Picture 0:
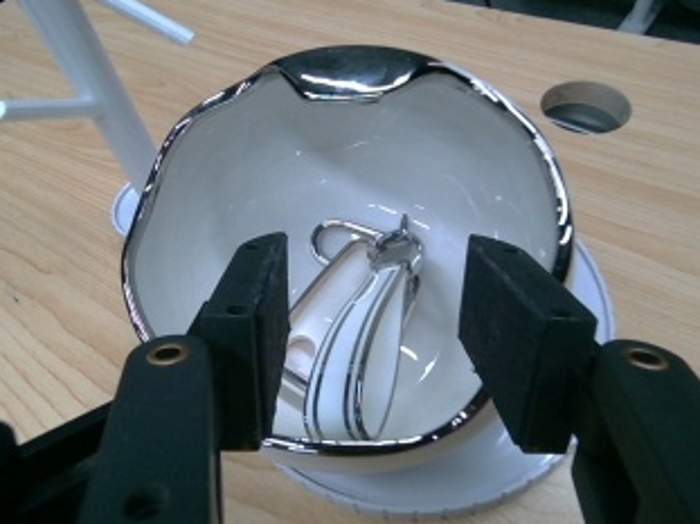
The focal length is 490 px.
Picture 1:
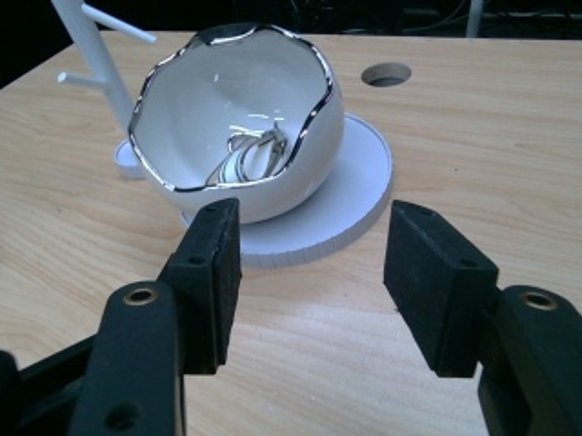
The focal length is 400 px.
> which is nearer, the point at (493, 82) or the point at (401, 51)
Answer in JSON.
{"estimate": "point at (493, 82)"}
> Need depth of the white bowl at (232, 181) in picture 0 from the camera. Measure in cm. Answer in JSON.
{"estimate_cm": 18.8}
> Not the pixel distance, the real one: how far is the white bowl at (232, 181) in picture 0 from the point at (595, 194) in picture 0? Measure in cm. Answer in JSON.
{"estimate_cm": 18.2}
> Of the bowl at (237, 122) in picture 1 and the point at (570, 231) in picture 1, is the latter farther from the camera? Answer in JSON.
{"estimate": false}
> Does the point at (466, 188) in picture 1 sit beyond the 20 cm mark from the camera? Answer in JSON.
{"estimate": true}
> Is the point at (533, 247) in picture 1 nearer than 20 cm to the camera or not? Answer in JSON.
{"estimate": false}
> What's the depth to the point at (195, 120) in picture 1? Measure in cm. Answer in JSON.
{"estimate_cm": 30.0}
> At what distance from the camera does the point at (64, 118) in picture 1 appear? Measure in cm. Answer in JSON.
{"estimate_cm": 46.9}
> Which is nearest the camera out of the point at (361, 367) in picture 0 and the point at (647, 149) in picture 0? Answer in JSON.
{"estimate": "point at (361, 367) in picture 0"}
